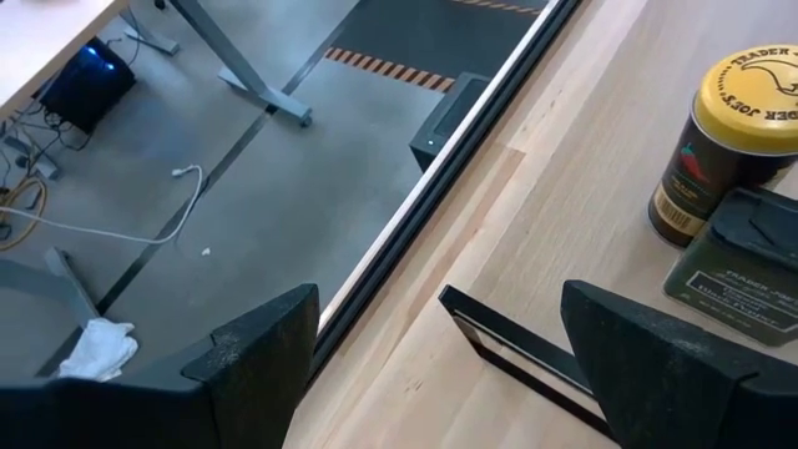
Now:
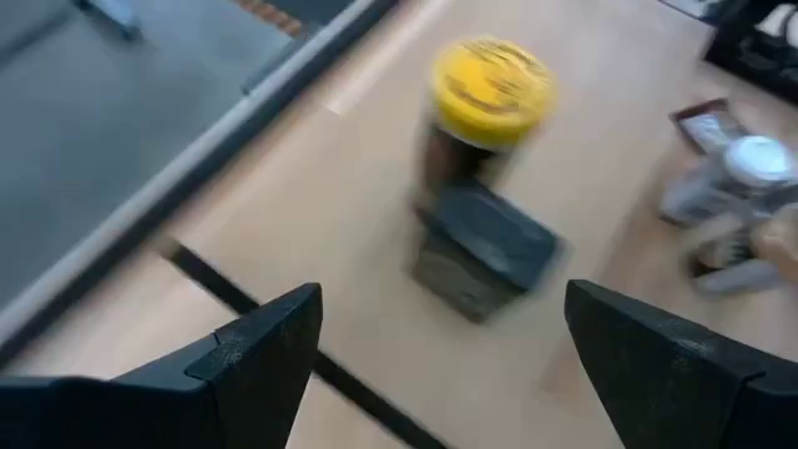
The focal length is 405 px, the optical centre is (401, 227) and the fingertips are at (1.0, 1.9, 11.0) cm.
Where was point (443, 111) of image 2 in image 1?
[718, 130]
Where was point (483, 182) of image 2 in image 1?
[769, 189]
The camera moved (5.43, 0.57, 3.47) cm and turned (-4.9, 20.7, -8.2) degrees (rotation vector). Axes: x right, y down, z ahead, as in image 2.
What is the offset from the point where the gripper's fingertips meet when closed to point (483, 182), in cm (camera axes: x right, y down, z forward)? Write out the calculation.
Match in image 1: (769, 189)
Lens distortion: small
Without the rotation = (769, 189) rotated by (4.9, -20.7, 8.2) degrees = (566, 198)
Shift in x = 566 - 483 = 83 px
Pixels from centre = 566 - 401 = 165 px
Depth = (focal length × move right - pixels from centre × move ahead) / shift = (405 × 5.43 - 165 × 3.47) / 83 = (2199.15 - 572.55) / 83 = 1626.6 / 83 = 19.6 cm
Right of the camera = (x - centre x) × depth / focal length = (483 - 401) × 19.6 / 405 = 4.0 cm
Down from the camera = (y - centre y) × depth / focal length = (182 - 227) × 19.6 / 405 = -2.2 cm
From the fingertips = (right, down, depth) - fingertips = (4.0, -2.2, 19.6) - (1.0, 1.9, 11.0) = (3.0, -4.1, 8.6) cm
Between the fingers? no
